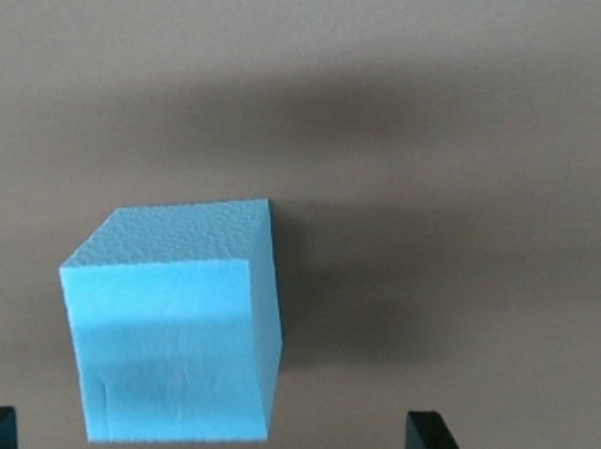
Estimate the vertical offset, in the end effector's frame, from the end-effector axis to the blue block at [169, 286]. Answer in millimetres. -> up by 29 millimetres
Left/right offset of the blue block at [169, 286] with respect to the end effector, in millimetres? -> left by 14 millimetres
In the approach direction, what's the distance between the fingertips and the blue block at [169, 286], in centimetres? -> about 2.4 centimetres
